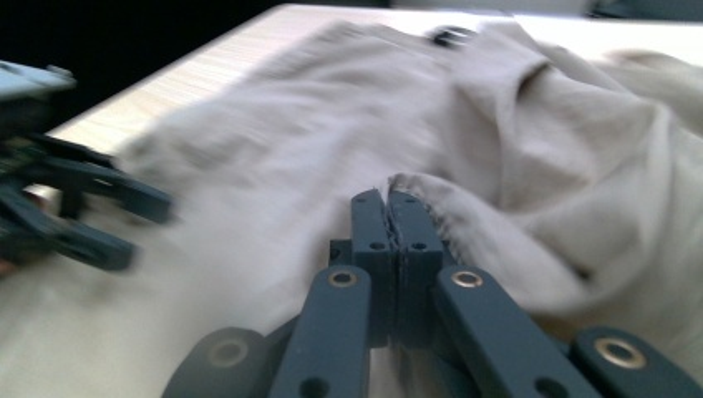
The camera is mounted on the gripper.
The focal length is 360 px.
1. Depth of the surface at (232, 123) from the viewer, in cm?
31.7
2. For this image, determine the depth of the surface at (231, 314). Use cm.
20.8
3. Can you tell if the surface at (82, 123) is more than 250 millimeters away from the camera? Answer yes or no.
Yes.
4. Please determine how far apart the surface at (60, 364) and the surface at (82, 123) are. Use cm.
35.4
